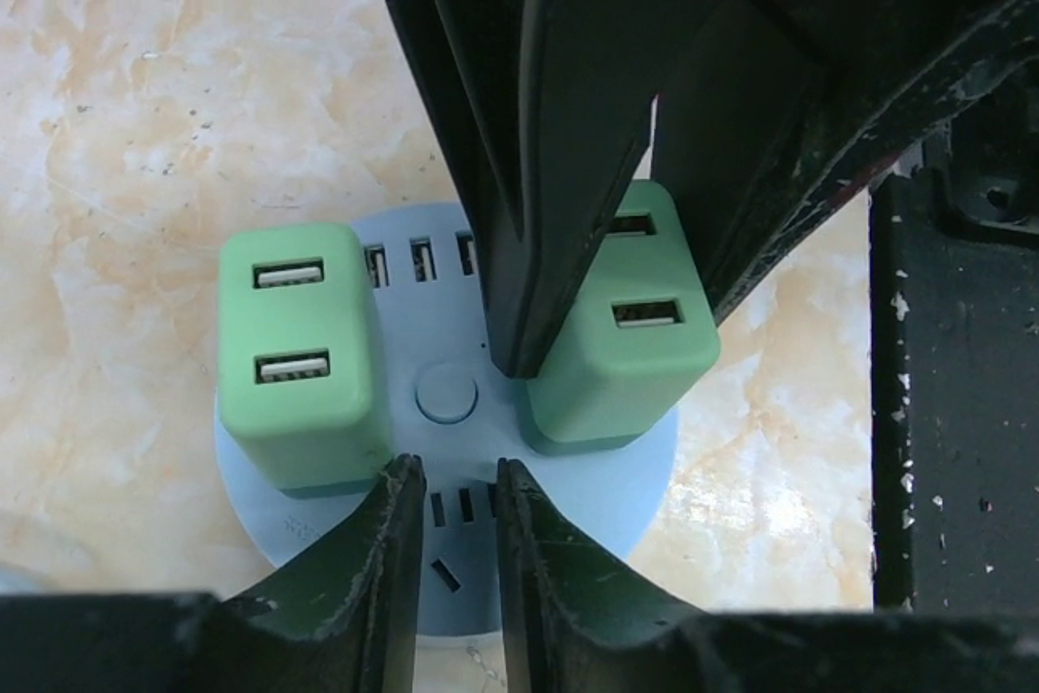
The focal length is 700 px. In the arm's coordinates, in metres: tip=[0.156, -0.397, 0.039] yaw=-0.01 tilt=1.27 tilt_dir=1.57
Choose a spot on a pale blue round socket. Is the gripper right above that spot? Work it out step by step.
Pale blue round socket: at (445, 390)
Going straight down, the gripper lands at: (460, 485)
Gap right in the picture ≈ -0.004 m
Gap up in the picture ≈ 0.021 m
Picture right, in the arm's axes = (cos(yaw), sin(yaw)) = (cos(-0.01), sin(-0.01)) = (1.000, -0.010)
Picture up, in the arm's axes = (-sin(yaw), cos(yaw)) = (0.010, 1.000)
Move = gap right × picture right + gap up × picture up = -0.004 × (1.000, -0.010) + 0.021 × (0.010, 1.000) = (-0.004, 0.021) m
New position = tip + move = (0.156, -0.397) + (-0.004, 0.021) = (0.152, -0.376) m
Distance to move = √((-0.004)² + 0.021²) = 0.021 m
Lined up (within 0.02 m)? 0.021 ≥ 0.02, so no
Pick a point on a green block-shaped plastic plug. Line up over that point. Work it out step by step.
Green block-shaped plastic plug: at (303, 374)
Going straight down, the gripper lands at: (460, 485)
Gap right in the picture ≈ -0.025 m
Gap up in the picture ≈ 0.006 m
Picture right, in the arm's axes = (cos(yaw), sin(yaw)) = (cos(-0.01), sin(-0.01)) = (1.000, -0.010)
Picture up, in the arm's axes = (-sin(yaw), cos(yaw)) = (0.010, 1.000)
Move = gap right × picture right + gap up × picture up = -0.025 × (1.000, -0.010) + 0.006 × (0.010, 1.000) = (-0.025, 0.006) m
New position = tip + move = (0.156, -0.397) + (-0.025, 0.006) = (0.131, -0.391) m
Distance to move = √((-0.025)² + 0.006²) = 0.026 m
Already lined up (within 0.02 m)? 0.026 ≥ 0.02, so no
